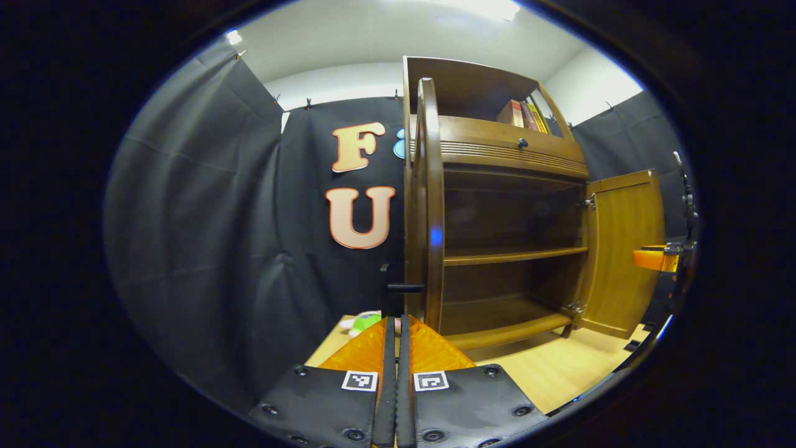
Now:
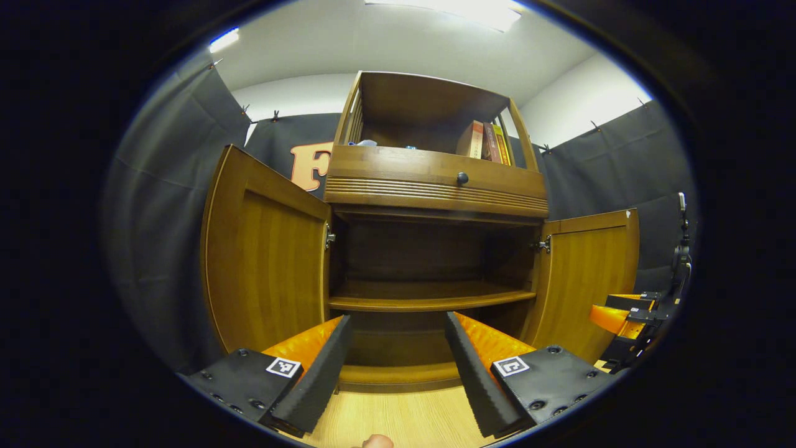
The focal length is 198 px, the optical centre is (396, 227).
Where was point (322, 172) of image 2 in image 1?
[369, 150]
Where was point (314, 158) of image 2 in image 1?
[359, 138]
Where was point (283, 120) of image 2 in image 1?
[317, 107]
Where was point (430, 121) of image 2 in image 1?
[469, 100]
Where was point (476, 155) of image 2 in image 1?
[520, 129]
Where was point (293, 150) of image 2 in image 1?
[336, 133]
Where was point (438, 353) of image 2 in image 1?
[500, 318]
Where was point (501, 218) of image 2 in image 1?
[555, 178]
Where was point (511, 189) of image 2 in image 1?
[558, 154]
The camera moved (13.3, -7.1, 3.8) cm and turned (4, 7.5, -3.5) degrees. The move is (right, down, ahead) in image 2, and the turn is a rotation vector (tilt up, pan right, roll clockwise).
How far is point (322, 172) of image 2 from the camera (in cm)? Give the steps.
Same point in image 1: (369, 150)
Lens distortion: too large to triangulate
Depth ~ 85.7 cm
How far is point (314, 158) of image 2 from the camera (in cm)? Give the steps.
Same point in image 1: (359, 138)
Lens distortion: too large to triangulate
Depth ~ 87.5 cm
